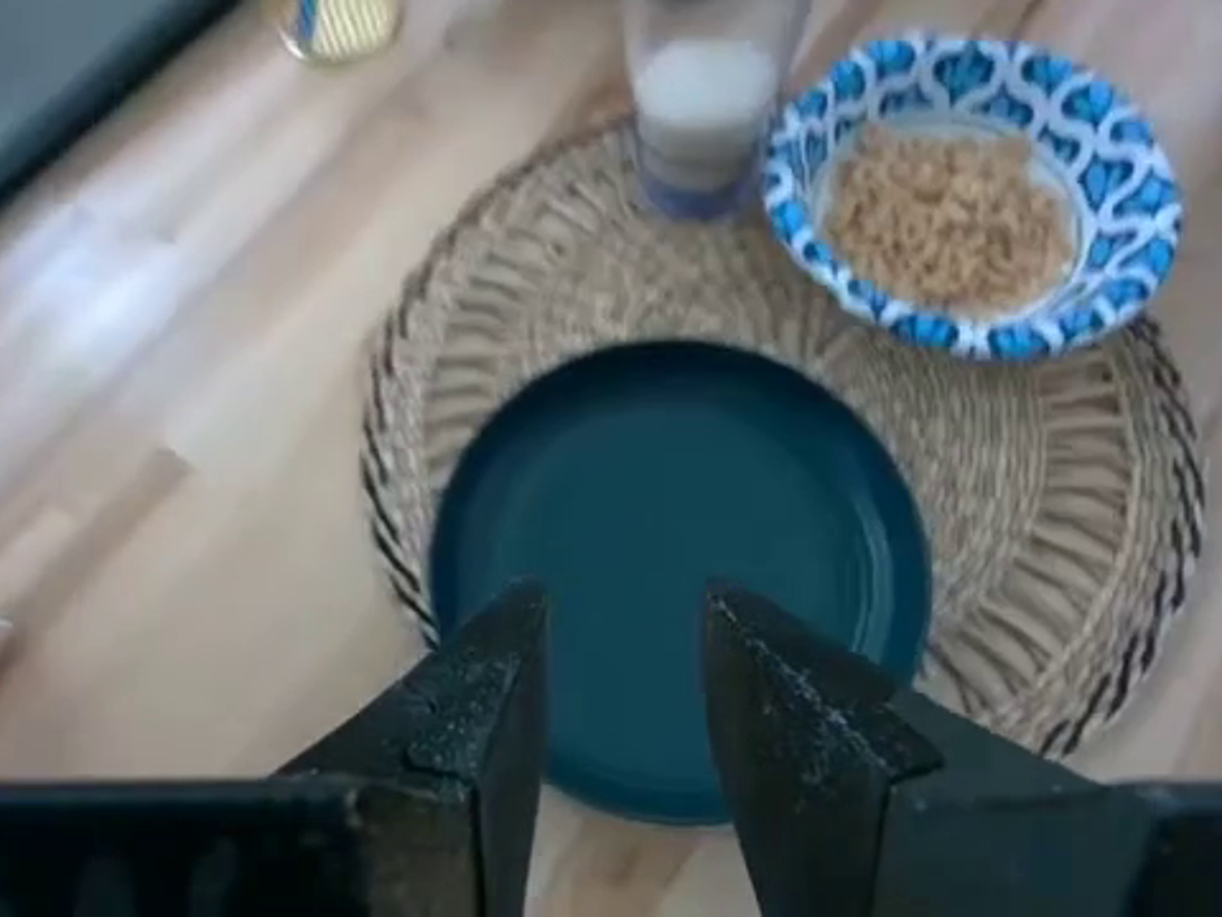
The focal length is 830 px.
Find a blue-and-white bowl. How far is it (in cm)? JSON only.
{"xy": [935, 85], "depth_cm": 41.7}
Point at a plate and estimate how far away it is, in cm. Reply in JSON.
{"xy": [670, 472], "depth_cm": 36.1}
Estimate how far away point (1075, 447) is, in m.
0.369
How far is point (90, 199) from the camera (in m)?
0.465
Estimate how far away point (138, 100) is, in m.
0.493
